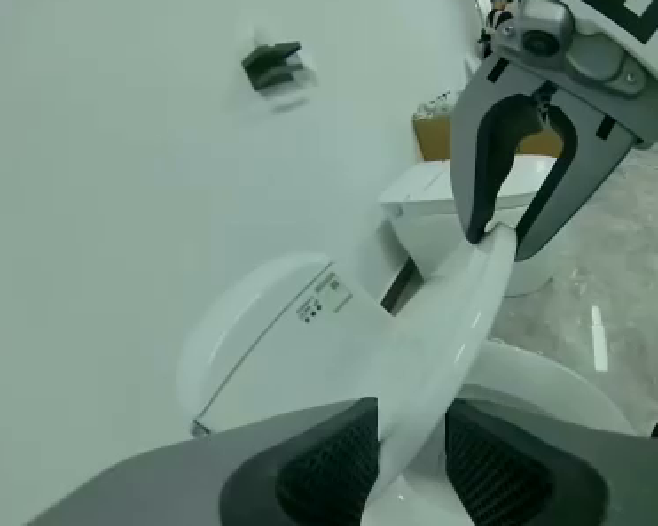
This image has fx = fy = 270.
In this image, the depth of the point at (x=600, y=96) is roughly 2.7 inches.
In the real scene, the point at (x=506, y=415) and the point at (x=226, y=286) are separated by 29.7 inches, point to point.
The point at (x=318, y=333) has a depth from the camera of 19.8 inches.
